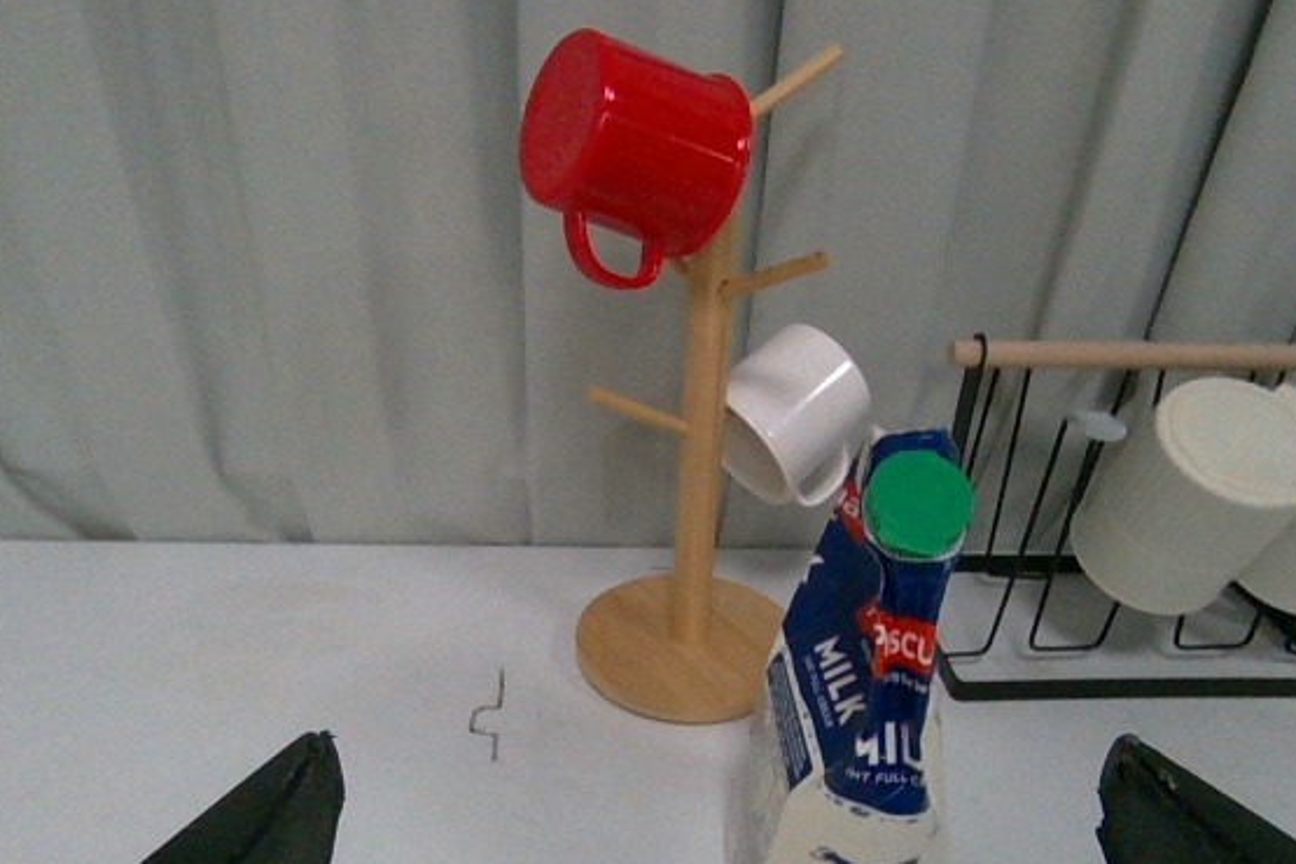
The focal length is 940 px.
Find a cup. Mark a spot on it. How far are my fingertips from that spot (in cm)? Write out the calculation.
Where the fingertips would meet: pixel (701, 742), depth ≈ 10.2 cm
Cup: pixel (797, 393), depth ≈ 45.7 cm
Forward = object depth − fingertip depth = 45.7 − 10.2 = 35.5 cm
Right of the fingertips ≈ 7.8 cm
Down from the fingertips ≈ -9.6 cm
Distance = √(forward² + right² + down²) = √(35.5² + 7.8² + (-9.6)²) = 37.6 cm
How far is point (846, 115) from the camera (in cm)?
45.0
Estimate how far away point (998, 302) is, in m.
0.53
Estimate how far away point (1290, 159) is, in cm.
46.9
